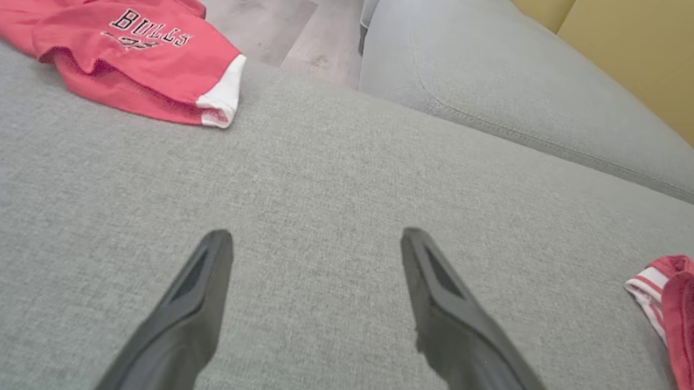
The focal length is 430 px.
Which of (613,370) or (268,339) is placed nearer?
(268,339)

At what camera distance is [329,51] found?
1.669 m

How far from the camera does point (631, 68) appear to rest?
110.1 centimetres

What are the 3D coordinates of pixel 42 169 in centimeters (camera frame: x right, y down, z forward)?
(-14.5, -1.2, 19.1)

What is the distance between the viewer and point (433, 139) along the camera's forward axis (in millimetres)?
356

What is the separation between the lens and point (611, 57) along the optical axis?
119.8 centimetres

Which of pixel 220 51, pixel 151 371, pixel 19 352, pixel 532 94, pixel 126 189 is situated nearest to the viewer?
pixel 151 371

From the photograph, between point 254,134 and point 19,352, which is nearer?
point 19,352

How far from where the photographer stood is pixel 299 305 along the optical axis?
0.176m

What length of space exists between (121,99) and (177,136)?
0.046 metres

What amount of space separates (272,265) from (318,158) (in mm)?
98

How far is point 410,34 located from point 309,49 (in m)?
0.858

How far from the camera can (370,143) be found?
309 mm

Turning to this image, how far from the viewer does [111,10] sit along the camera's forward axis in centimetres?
31.1

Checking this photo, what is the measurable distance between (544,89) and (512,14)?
68.4 cm

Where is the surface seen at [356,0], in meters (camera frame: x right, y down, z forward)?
(0.053, -1.166, 2.592)

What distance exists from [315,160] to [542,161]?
241mm

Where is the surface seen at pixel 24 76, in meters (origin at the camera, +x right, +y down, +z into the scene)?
(-0.203, -0.075, 0.252)

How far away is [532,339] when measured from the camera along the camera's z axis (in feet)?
0.665

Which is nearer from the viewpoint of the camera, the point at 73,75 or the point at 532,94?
the point at 73,75

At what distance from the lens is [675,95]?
3.070 ft

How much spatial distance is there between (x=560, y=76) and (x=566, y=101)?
12.2 cm

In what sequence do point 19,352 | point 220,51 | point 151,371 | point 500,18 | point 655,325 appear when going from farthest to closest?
point 500,18, point 220,51, point 655,325, point 19,352, point 151,371
